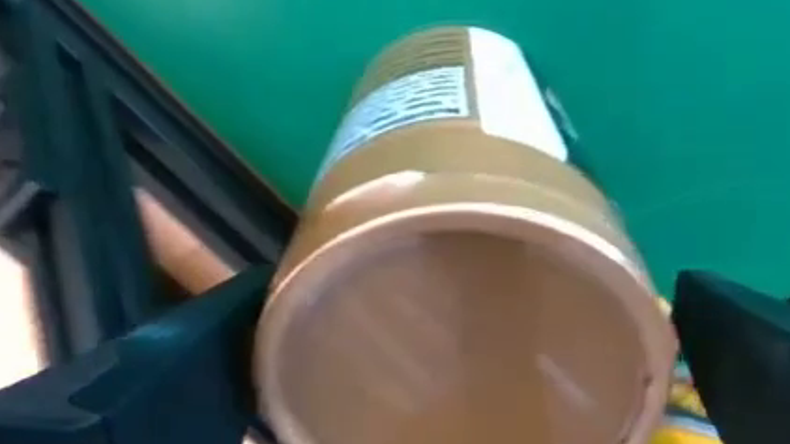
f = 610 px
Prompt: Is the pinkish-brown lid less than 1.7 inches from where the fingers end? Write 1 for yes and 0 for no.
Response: 1

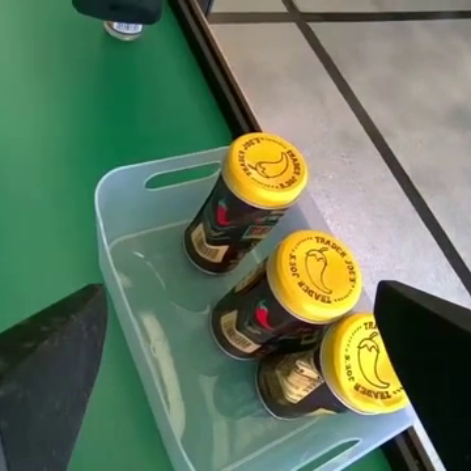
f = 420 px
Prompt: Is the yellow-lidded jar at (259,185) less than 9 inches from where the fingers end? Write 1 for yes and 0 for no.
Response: 1

